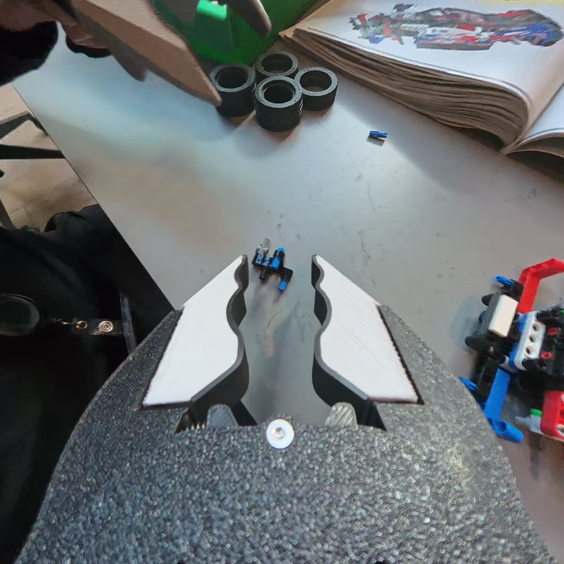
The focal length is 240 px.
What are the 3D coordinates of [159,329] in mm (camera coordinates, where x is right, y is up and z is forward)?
(-43, -17, 83)

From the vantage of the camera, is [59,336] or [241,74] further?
[241,74]

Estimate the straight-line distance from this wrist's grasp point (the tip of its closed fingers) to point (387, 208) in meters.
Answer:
0.107

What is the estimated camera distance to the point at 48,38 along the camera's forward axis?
171 mm

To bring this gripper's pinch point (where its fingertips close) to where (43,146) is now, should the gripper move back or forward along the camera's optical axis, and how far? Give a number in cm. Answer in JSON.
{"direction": "forward", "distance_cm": 92.9}

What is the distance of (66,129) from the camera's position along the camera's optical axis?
0.741 feet

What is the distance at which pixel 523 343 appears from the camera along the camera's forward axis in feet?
0.458

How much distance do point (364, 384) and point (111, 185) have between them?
0.804 feet

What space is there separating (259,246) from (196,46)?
0.238 m

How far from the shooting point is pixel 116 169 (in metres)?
0.210

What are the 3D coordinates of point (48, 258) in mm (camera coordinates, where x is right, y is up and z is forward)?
(-199, 20, 201)

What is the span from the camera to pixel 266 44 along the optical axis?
254 mm

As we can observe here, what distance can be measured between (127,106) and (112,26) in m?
0.166

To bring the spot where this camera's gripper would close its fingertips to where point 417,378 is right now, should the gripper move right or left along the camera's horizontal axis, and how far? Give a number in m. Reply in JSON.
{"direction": "right", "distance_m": 0.039}

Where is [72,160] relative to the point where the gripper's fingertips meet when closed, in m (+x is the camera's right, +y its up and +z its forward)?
(-0.188, 0.095, 0.060)

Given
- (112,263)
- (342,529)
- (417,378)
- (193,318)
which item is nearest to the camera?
(342,529)

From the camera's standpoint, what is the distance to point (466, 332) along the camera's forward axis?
0.526 ft

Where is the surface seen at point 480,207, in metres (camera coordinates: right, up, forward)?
(0.162, 0.061, 0.193)

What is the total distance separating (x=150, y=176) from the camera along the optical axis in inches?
8.15

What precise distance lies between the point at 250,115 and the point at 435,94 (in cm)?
16.9

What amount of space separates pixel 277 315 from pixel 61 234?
30.1 cm

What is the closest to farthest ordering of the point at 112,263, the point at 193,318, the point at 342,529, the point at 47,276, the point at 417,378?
the point at 342,529 → the point at 417,378 → the point at 193,318 → the point at 47,276 → the point at 112,263

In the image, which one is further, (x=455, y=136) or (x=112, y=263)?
(x=112, y=263)

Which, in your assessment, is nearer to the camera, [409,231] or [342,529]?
[342,529]

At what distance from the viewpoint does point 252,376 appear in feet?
0.501

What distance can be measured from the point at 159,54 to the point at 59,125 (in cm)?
19.8

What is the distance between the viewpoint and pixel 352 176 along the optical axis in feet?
0.673
